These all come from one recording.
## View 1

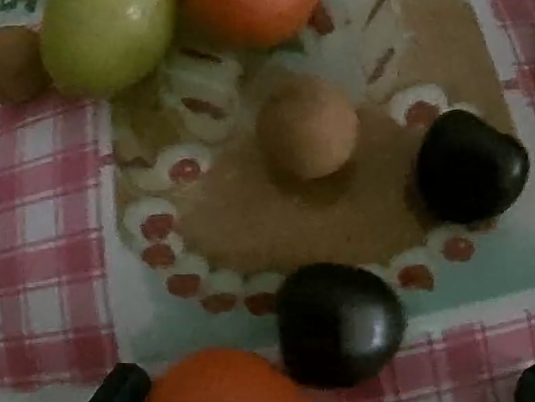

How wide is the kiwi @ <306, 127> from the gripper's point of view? 24mm
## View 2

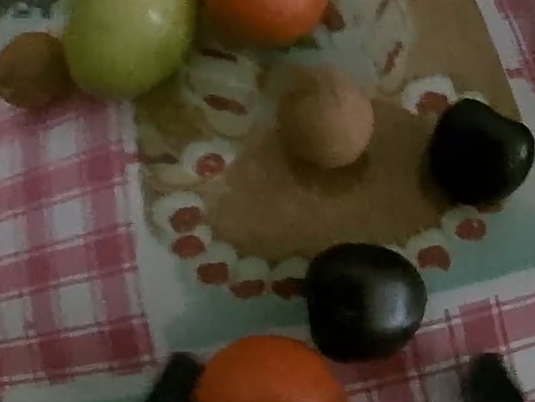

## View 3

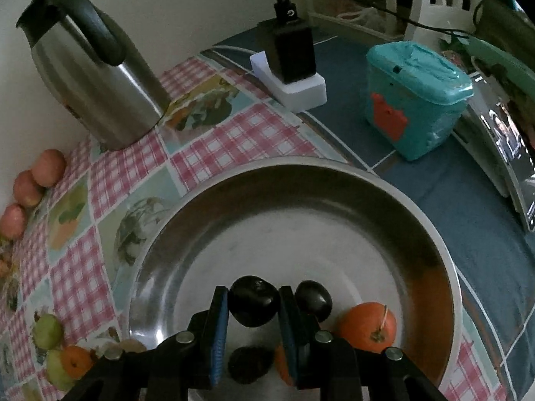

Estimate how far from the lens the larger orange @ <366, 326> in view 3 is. 114mm
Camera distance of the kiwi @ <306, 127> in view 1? 107mm
